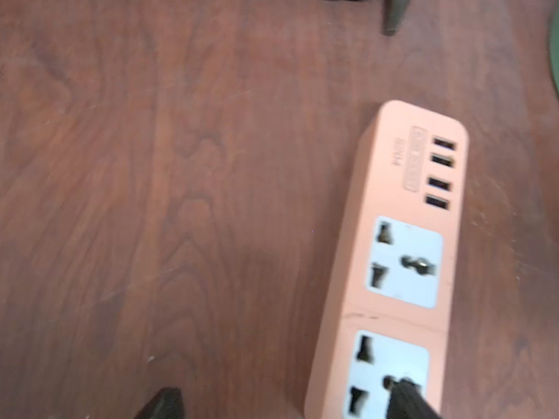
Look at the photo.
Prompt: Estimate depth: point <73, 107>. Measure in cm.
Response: 17.3

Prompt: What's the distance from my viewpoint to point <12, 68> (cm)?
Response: 17.5

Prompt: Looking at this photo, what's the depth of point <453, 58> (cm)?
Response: 21.1

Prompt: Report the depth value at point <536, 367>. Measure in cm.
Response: 16.0

